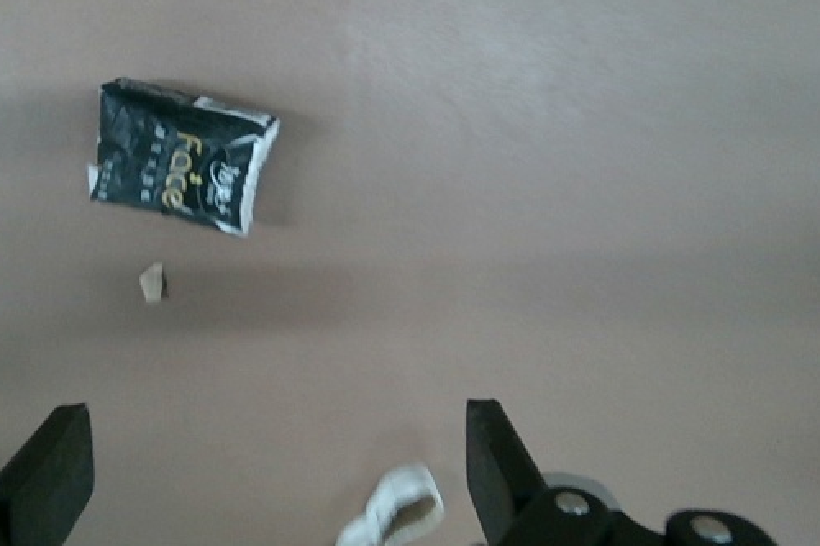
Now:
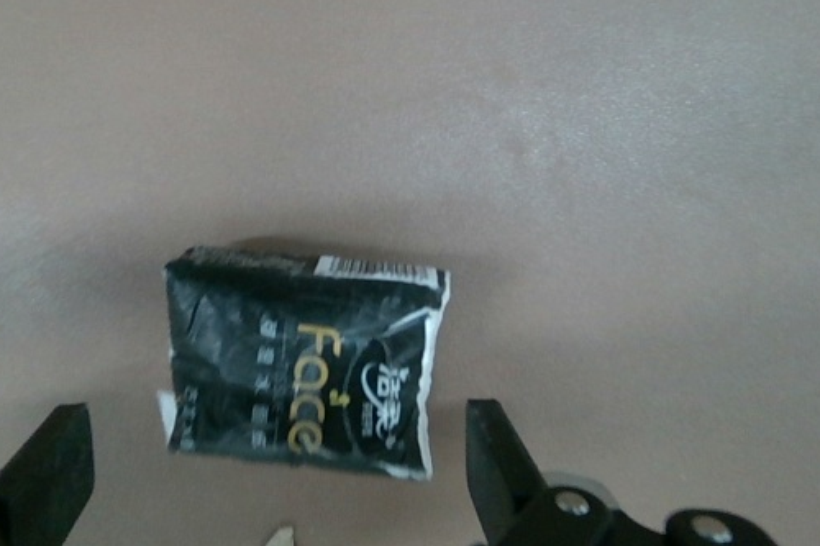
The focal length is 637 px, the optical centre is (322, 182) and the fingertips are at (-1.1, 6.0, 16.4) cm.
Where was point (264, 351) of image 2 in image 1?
[155, 145]
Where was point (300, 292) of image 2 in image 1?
[182, 114]
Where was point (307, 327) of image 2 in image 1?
[182, 134]
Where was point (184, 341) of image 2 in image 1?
[107, 133]
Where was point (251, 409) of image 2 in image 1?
[143, 177]
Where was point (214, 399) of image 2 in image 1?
[122, 169]
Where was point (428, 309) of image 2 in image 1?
[256, 135]
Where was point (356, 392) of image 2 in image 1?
[206, 176]
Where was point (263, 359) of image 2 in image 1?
[154, 149]
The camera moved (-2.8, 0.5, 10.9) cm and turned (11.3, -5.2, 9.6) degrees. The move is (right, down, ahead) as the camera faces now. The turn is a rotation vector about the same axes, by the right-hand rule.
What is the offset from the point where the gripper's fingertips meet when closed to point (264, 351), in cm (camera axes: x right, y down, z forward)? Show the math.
In image 1: (155, 145)
Lens distortion: small
Corrected for the turn = (155, 145) rotated by (-11.3, 5.2, -9.6) degrees = (221, 294)
Disparity in y = 294 - 351 = -57 px
Pixels from centre = 294 - 182 = 112 px
Depth = (focal length * move down - pixels from centre * move ahead) / disparity = (637 * 0.5 - 112 * 10.9) / (-57) = (318.5 - 1220.8) / (-57) = -902.3 / (-57) = 15.8 cm
Right of the camera = (x - centre x) * depth / focal length = (264 - 322) * 15.8 / 637 = -1.4 cm
Down from the camera = (y - centre y) * depth / focal length = (351 - 182) * 15.8 / 637 = 4.2 cm
From the fingertips = (right, down, depth) - fingertips = (-1.4, 4.2, 15.8) - (-1.1, 6.0, 16.4) = (-0.3, -1.8, -0.6) cm
Would closing now pinch that exact spot? no
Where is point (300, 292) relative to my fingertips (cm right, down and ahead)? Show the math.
In image 1: (182, 114)
Lens distortion: small
Corrected for the turn = (182, 114) rotated by (-11.3, 5.2, -9.6) degrees = (243, 259)
Disparity in x = 243 - 300 = -57 px
Pixels from centre = 243 - 322 = -79 px
Depth = (focal length * move right - pixels from centre * move ahead) / disparity = (637 * (-2.8) - (-79) * 10.9) / (-57) = (-1783.6 - (-861.1)) / (-57) = -922.5 / (-57) = 16.2 cm
Right of the camera = (x - centre x) * depth / focal length = (300 - 322) * 16.2 / 637 = -0.6 cm
Down from the camera = (y - centre y) * depth / focal length = (292 - 182) * 16.2 / 637 = 2.8 cm
From the fingertips = (right, down, depth) - fingertips = (-0.6, 2.8, 16.2) - (-1.1, 6.0, 16.4) = (0.5, -3.2, -0.2) cm
Would closing now pinch that exact spot? no
